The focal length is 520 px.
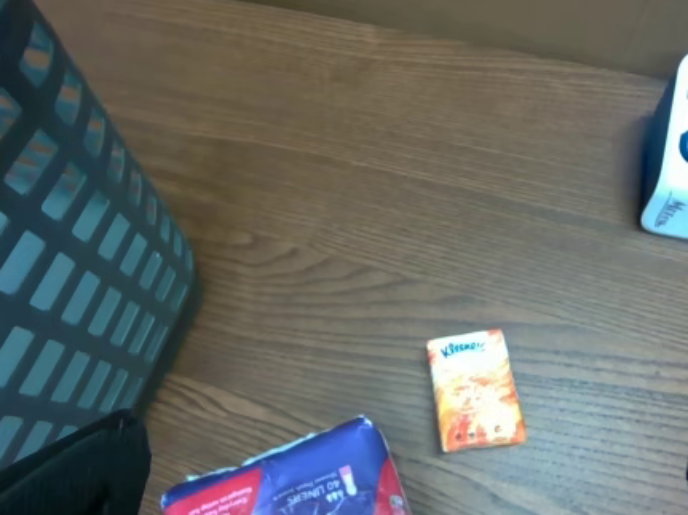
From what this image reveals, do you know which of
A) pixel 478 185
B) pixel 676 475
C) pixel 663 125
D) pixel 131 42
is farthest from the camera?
pixel 131 42

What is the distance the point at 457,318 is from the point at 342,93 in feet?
0.805

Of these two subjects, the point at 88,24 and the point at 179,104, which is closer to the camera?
the point at 179,104

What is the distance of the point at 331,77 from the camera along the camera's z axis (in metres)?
0.504

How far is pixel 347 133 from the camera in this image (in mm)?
473

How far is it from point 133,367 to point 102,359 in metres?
0.037

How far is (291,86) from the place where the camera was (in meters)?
0.507

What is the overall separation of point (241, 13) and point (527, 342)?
17.57 inches

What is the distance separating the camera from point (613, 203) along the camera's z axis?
398mm

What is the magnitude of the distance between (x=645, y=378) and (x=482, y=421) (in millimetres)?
126

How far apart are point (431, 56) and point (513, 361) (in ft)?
0.996

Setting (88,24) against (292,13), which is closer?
(292,13)

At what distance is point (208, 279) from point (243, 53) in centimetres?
24.7

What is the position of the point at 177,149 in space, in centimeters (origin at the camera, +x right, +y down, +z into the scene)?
(-15.0, -10.0, 49.7)

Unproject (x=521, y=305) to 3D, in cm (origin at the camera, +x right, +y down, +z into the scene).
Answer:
(13.3, 3.6, 37.8)

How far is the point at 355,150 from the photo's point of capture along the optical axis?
464mm

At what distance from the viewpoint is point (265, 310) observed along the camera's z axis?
413 millimetres

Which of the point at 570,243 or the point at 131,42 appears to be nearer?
the point at 570,243

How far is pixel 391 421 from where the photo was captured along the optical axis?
36.1 cm

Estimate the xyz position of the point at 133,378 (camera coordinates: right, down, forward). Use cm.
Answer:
(-13.2, 7.7, 34.6)

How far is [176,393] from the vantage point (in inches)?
15.68

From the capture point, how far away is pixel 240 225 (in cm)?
45.0

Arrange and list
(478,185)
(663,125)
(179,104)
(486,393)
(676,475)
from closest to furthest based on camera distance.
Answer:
(676,475)
(486,393)
(663,125)
(478,185)
(179,104)
